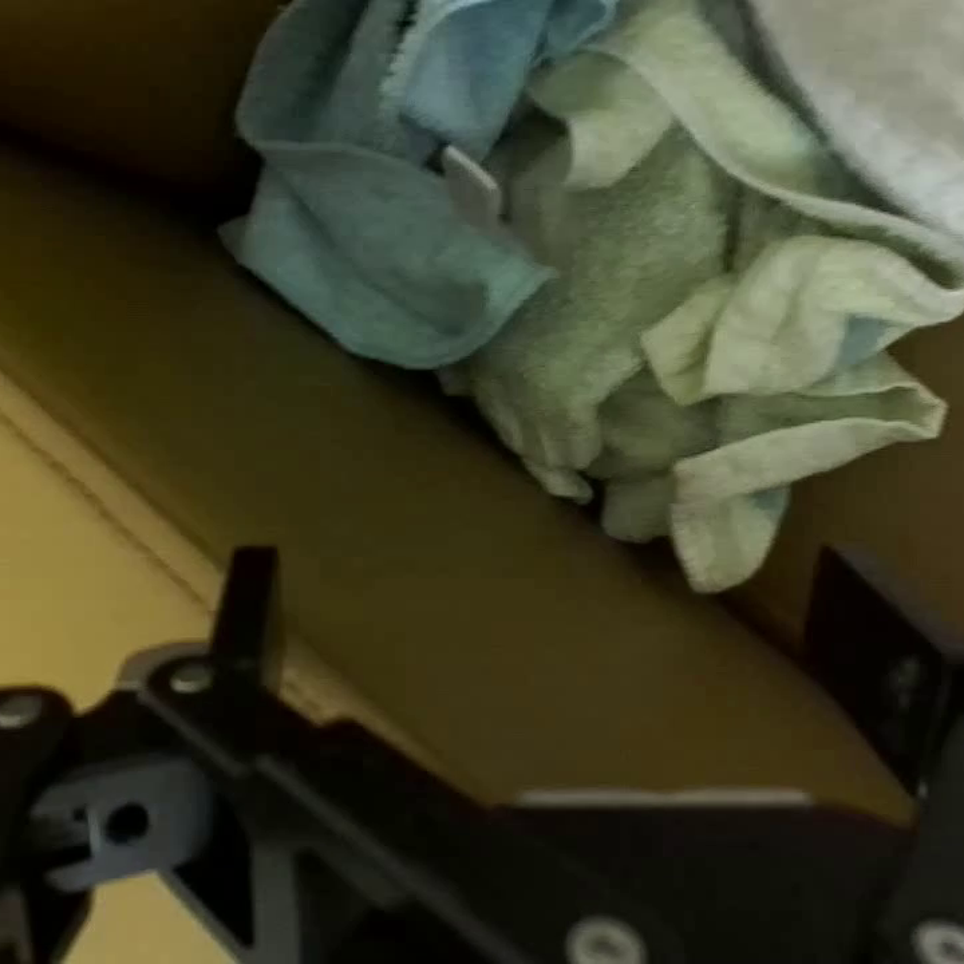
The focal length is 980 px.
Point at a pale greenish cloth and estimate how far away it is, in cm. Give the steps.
Pixel: (687, 379)
Edge pixels: (533, 472), (829, 155)
Size in the image = sqrt((829 - 533)**2 + (472 - 155)**2) = 434 px
Real size ~ 13.5 cm
Depth = focal length * real size / size in the image = 980 * 13.5 / 434 = 30.5 cm
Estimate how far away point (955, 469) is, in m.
0.32
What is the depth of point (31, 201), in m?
0.28
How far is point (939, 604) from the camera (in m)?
0.33
